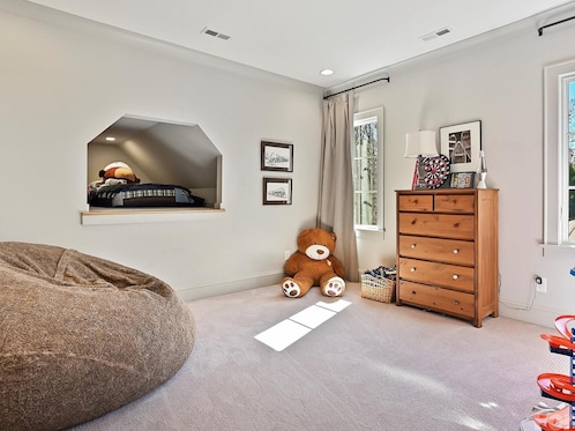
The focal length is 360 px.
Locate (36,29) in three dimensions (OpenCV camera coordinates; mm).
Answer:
(-1922, -1426, 2644)

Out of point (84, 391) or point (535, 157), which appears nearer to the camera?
point (84, 391)

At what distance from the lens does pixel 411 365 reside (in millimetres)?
2211

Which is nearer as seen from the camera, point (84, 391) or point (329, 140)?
point (84, 391)

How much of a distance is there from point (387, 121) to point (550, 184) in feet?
5.54

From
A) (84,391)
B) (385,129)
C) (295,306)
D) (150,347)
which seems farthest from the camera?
(385,129)

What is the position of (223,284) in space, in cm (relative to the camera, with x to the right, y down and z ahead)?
(-68, 73, 381)

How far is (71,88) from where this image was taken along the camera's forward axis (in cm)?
281

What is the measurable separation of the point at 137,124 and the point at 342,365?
3.27 meters

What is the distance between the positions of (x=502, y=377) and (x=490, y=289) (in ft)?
3.62

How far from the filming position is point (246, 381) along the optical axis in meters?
2.03

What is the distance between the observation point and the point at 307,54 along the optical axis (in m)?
3.45

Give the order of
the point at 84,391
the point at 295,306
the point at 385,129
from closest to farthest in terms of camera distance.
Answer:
the point at 84,391
the point at 295,306
the point at 385,129

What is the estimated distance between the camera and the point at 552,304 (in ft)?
9.25

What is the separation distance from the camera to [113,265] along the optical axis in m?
2.51

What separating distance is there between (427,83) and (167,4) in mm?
2512

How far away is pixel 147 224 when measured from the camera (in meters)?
3.29

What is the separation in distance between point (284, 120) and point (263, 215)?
117cm

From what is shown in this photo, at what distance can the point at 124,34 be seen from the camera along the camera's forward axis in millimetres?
2977

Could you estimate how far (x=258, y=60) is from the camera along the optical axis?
3.61m

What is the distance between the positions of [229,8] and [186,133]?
4.91 ft

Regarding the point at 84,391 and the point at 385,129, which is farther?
the point at 385,129

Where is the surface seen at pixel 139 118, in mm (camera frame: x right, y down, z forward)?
(-1360, -893, 3211)
